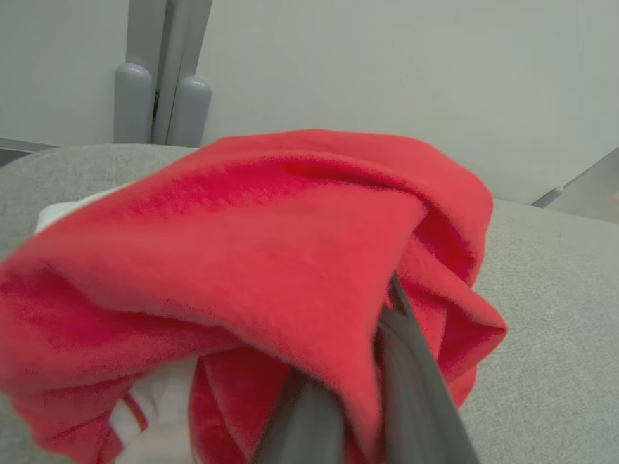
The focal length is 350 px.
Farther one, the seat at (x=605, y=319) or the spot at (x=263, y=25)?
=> The spot at (x=263, y=25).
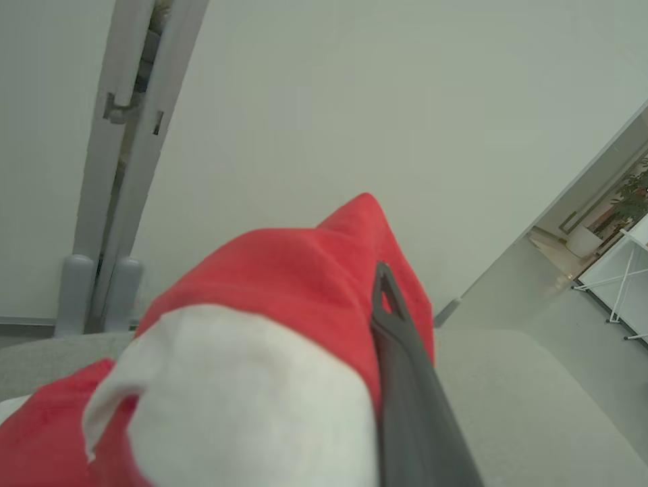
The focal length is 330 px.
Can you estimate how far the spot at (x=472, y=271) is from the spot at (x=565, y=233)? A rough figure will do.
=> Approximately 350 centimetres.
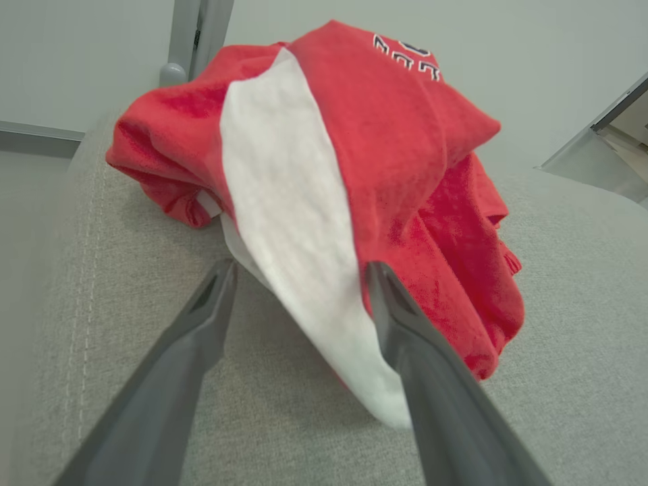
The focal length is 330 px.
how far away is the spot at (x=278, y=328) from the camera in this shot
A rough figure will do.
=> Approximately 17 centimetres.
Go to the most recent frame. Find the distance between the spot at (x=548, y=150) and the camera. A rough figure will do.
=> Approximately 96 centimetres.
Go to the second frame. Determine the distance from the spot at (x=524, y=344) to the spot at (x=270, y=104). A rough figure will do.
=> Approximately 77 centimetres.
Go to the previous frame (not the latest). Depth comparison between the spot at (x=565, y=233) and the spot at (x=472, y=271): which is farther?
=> The spot at (x=565, y=233).
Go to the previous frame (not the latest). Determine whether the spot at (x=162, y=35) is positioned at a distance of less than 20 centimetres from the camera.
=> No.
